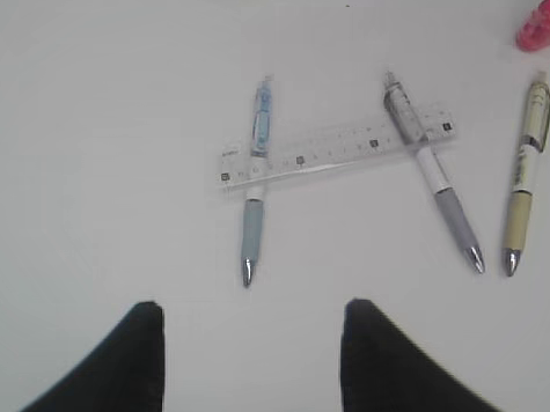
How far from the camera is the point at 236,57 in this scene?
0.412 m

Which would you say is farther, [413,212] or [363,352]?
[413,212]

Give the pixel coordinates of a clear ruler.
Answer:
(334,147)

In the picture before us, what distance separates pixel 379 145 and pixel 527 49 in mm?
138

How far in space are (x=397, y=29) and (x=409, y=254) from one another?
0.560ft

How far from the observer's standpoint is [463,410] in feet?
0.263

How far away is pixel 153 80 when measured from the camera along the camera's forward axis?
404 millimetres

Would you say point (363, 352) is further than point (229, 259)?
No

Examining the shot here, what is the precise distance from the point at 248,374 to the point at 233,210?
10.3 cm

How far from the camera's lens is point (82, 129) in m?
0.389

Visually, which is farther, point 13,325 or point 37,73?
point 37,73

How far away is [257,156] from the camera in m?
0.372

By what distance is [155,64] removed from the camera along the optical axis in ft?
1.340

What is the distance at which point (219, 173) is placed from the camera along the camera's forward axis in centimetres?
36.6

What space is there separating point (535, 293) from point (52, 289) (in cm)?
29.5

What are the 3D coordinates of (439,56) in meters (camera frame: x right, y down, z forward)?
(0.118, -0.108, 0.416)

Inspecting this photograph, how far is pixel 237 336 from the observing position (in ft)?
1.125

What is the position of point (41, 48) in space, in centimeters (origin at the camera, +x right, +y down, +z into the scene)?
(-17.3, -11.7, 41.2)
